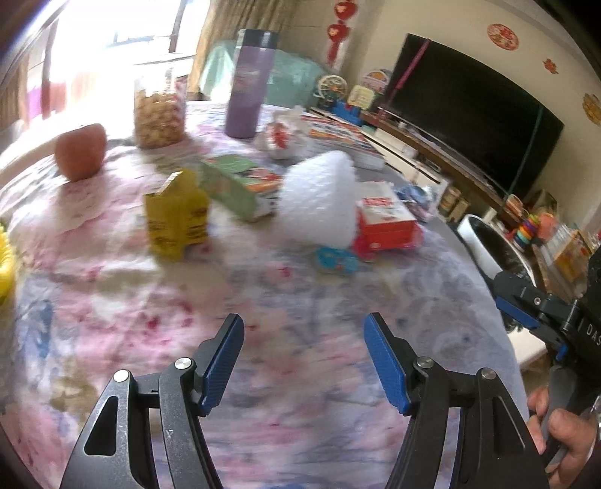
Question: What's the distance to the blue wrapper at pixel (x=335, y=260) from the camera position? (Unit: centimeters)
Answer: 19.9 centimeters, roughly.

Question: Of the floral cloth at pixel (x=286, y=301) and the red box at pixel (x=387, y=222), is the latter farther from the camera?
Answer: Yes.

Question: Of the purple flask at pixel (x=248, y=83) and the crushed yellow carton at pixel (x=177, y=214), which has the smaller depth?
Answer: The crushed yellow carton, it seems.

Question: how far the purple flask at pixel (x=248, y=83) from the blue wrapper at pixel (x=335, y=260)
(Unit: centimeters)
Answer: 31.4 centimeters

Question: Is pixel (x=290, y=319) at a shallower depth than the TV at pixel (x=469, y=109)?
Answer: Yes.

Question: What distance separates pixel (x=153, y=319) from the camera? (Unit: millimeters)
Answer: Pixel (x=153, y=319) sits about 133 millimeters away.

